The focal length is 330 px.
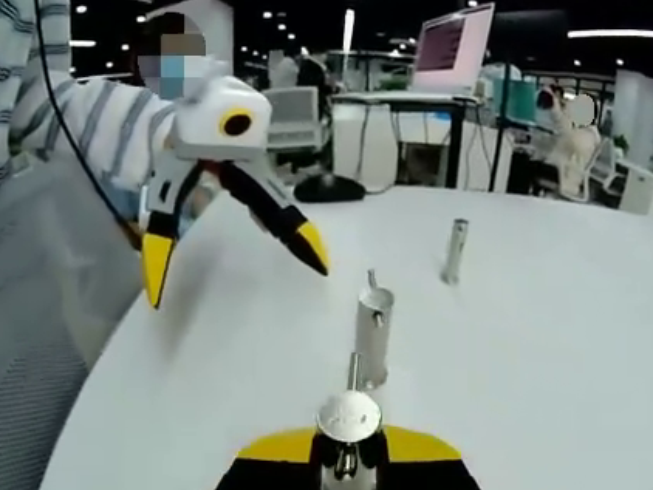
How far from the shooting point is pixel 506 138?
5.756ft

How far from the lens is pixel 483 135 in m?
1.757

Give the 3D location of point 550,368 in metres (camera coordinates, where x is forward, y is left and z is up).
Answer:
(0.190, -0.167, -0.087)

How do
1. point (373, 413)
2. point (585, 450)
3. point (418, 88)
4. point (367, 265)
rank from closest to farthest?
point (373, 413) < point (585, 450) < point (367, 265) < point (418, 88)

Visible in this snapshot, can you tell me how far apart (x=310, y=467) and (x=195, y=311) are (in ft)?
0.706

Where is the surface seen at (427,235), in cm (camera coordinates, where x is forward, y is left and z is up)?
(39.2, -12.4, 1.3)

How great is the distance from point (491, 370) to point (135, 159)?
37.0 cm

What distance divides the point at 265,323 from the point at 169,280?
0.129 metres

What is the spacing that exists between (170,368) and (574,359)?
31.0 cm

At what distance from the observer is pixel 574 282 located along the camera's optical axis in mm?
297

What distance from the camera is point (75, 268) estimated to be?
0.237 m

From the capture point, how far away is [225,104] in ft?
0.734

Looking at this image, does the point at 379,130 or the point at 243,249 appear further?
the point at 379,130

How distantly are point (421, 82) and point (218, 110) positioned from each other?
2.440 feet

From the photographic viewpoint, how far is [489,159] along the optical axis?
1785 millimetres

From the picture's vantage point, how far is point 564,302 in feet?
0.867

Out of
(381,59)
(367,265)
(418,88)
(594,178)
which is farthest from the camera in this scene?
(381,59)

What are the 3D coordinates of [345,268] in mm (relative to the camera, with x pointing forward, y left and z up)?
(321, -19, -23)

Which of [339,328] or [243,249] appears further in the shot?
[243,249]

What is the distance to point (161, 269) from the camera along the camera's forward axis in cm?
19.1

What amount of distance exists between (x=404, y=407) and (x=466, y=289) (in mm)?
151

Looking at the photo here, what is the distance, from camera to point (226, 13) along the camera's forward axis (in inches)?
155.00

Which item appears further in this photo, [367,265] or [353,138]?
[353,138]
